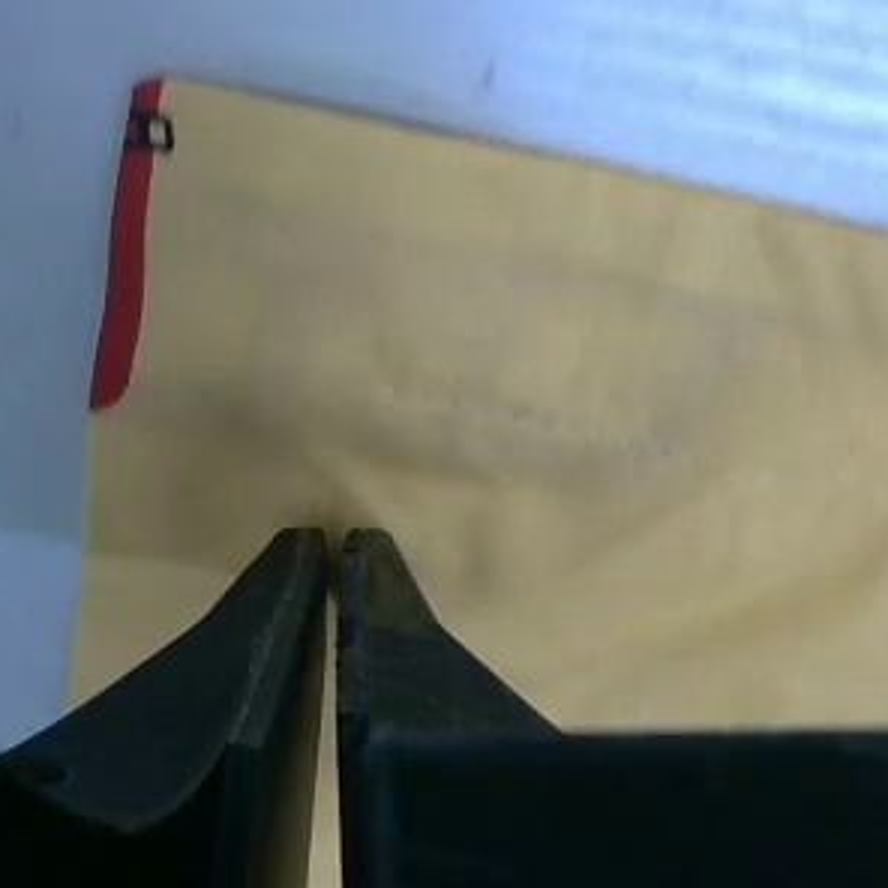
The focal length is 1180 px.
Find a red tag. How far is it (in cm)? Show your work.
Pixel: (118, 274)
Edges: (102, 408), (159, 80)
Apparent size = √((159 − 102)² + (408 − 80)²) = 333 px
Actual size ≈ 3.9 cm
Depth = focal length × actual size ÷ apparent size = 1180 × 3.9 ÷ 333 = 13.8 cm
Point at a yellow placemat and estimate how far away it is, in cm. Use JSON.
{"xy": [760, 409], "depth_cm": 13.8}
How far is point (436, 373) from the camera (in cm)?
13.7
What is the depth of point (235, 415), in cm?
14.1
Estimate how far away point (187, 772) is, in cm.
7.3
